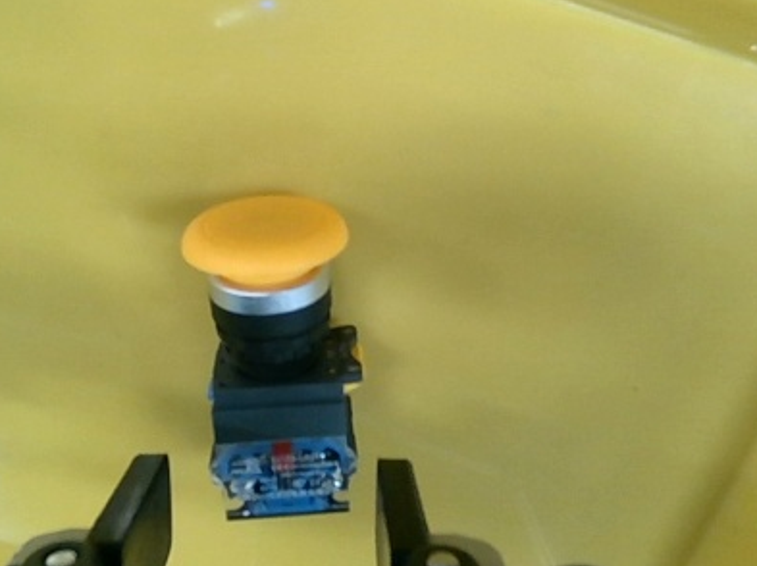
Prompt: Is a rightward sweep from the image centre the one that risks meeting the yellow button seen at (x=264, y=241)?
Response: No

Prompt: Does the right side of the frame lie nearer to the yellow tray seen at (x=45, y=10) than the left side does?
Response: No

